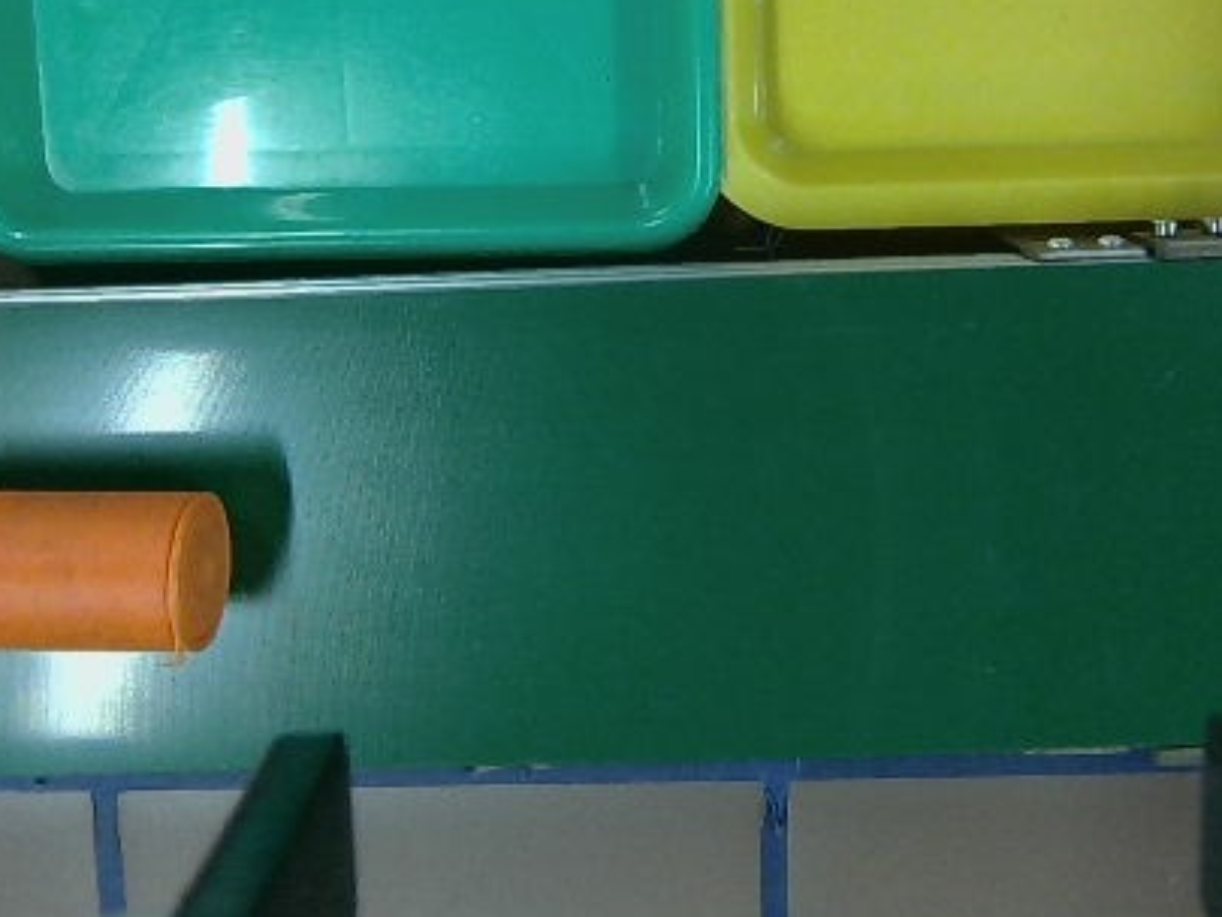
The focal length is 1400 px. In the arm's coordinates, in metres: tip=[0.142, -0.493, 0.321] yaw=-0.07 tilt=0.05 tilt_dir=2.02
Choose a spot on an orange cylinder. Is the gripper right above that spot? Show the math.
Orange cylinder: at (4, 568)
Going straight down, the gripper lands at: (728, 385)
Error right in the picture ≈ -0.209 m
Error up in the picture ≈ -0.046 m
Picture right, in the arm's axes = (cos(yaw), sin(yaw)) = (cos(-0.07), sin(-0.07)) = (0.998, -0.070)
Picture up, in the arm's axes = (-sin(yaw), cos(yaw)) = (0.070, 0.998)
Move = error right × picture right + error up × picture up = -0.209 × (0.998, -0.070) + (-0.046) × (0.070, 0.998) = (-0.212, -0.031) m
Goal = tip + move = (0.142, -0.493) + (-0.212, -0.031) = (-0.070, -0.524) m
Length of the move = √((-0.212)² + (-0.031)²) = 0.214 m
Lined up (within 0.02 m)? 0.214 ≥ 0.02, so no
